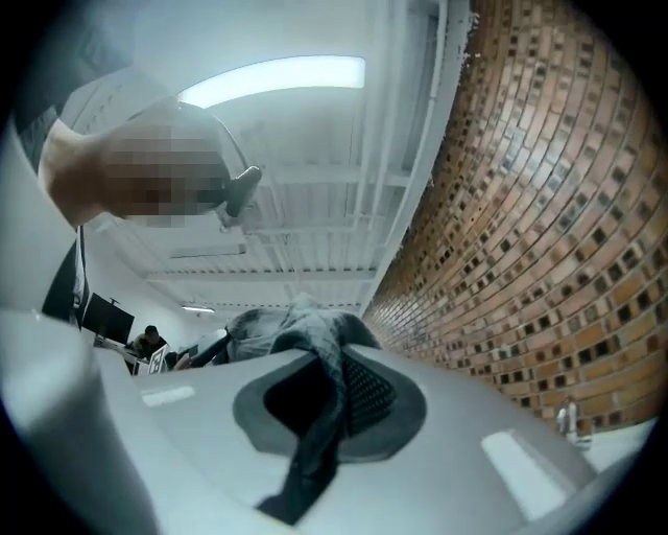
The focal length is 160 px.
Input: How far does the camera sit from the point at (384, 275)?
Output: 2.25 metres.
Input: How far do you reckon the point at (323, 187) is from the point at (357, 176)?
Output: 0.45 metres.
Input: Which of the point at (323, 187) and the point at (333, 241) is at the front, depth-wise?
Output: The point at (323, 187).
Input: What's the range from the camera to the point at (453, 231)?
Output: 0.88 metres.
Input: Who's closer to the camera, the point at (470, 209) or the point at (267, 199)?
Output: The point at (470, 209).
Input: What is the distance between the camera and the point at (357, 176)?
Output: 1.33 metres.
